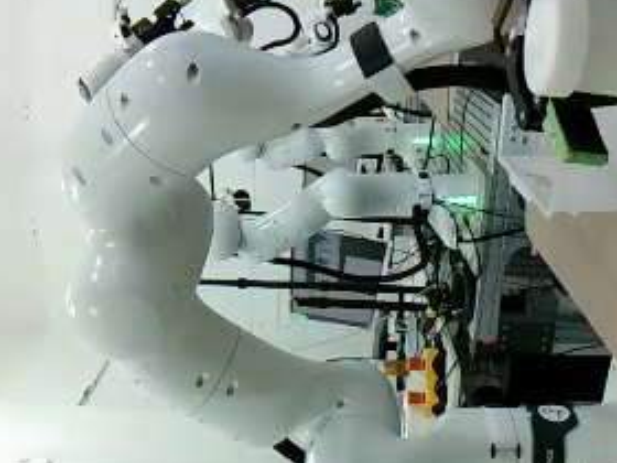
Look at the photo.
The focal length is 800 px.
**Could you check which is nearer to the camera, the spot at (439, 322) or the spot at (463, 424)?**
That's the spot at (463, 424).

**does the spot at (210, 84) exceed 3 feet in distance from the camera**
No

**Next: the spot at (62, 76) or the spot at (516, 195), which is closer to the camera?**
the spot at (516, 195)

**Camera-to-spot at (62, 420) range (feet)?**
About 13.2 feet from the camera.

